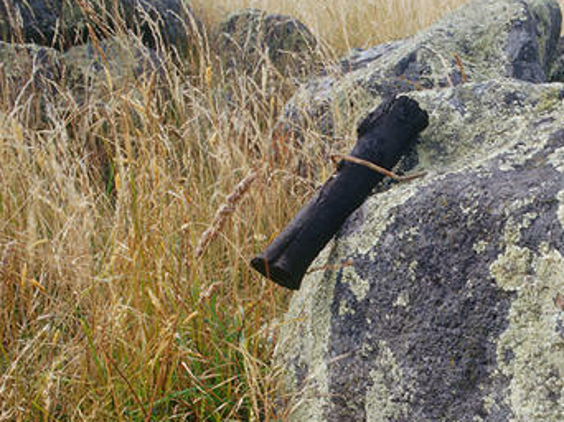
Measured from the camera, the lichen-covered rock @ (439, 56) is 2170 millimeters away.
